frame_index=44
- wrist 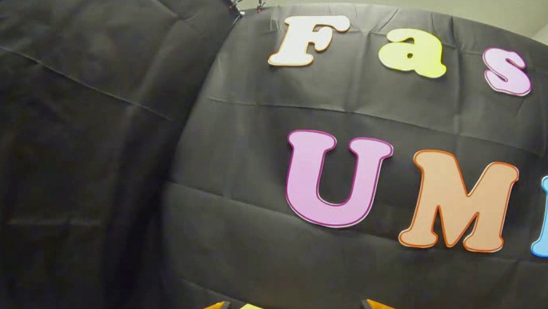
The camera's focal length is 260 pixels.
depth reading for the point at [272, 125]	35 inches.
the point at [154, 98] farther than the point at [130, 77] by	5 inches.
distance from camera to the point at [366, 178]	28 inches.
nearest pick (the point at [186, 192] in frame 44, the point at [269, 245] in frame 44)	The point at [269, 245] in frame 44.
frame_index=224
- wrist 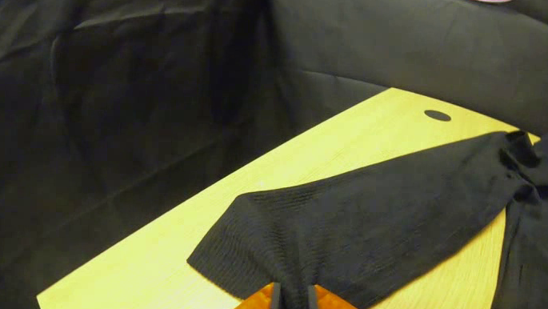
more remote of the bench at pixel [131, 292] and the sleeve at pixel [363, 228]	The sleeve.
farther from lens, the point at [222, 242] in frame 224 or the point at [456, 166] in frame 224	The point at [456, 166] in frame 224.
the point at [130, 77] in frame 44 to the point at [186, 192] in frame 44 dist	20 inches.
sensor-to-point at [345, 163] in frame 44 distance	30 inches.
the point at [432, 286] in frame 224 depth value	5 inches.
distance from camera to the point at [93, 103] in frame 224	14 inches.
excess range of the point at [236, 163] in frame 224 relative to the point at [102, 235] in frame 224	13 inches.
